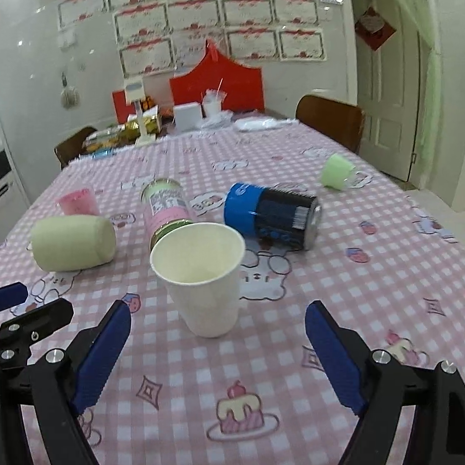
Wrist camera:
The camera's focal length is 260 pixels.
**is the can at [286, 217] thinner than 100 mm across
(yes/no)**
yes

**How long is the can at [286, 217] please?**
115 mm

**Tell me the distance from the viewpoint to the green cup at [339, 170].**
390 mm

